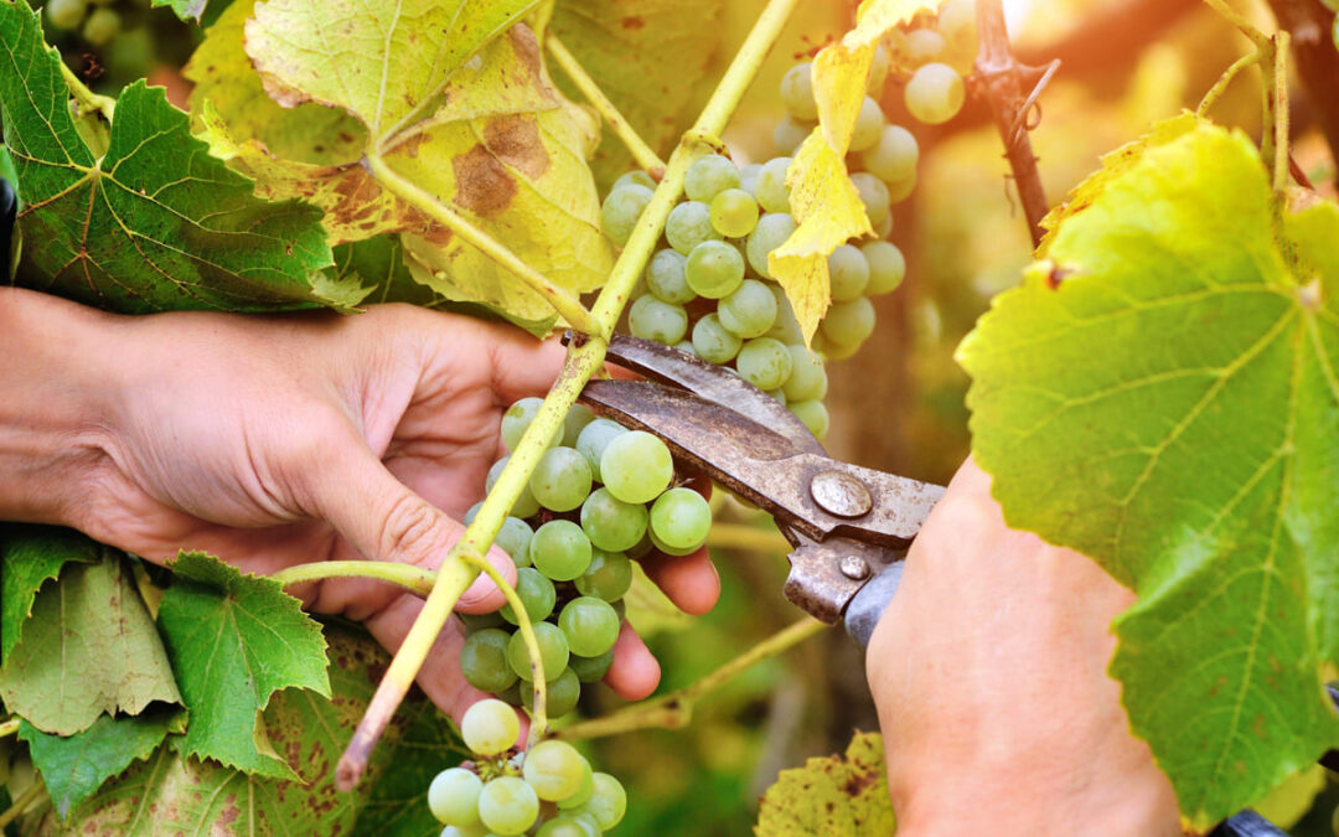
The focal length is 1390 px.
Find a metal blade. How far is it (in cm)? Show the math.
Pixel: (771, 466)
Edges: (587, 386), (919, 528)
Size in the image = √((919 − 587)² + (528 − 386)²) = 361 px
Actual size ≈ 9.6 cm
Depth = focal length × actual size ÷ size in the image = 1390 × 9.6 ÷ 361 = 37.0 cm
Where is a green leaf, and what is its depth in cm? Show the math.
Pixel: (236, 659)
Edges: (217, 559), (263, 774)
Size in the image = √((263 − 217)² + (774 − 559)²) = 220 px
Actual size ≈ 5.8 cm
Depth = focal length × actual size ÷ size in the image = 1390 × 5.8 ÷ 220 = 36.6 cm
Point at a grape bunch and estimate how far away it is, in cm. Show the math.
Pixel: (579, 553)
Edges: (512, 703), (630, 433)
Size in the image = √((630 − 512)² + (703 − 433)²) = 295 px
Actual size ≈ 7.7 cm
Depth = focal length × actual size ÷ size in the image = 1390 × 7.7 ÷ 295 = 36.3 cm
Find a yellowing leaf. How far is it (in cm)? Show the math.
Pixel: (816, 228)
Edges: (805, 340), (821, 132)
Size in the image = √((821 − 805)² + (340 − 132)²) = 209 px
Actual size ≈ 5.3 cm
Depth = focal length × actual size ÷ size in the image = 1390 × 5.3 ÷ 209 = 35.2 cm
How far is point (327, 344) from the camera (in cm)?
40.2
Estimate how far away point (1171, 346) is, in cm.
27.7
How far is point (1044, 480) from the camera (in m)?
0.287
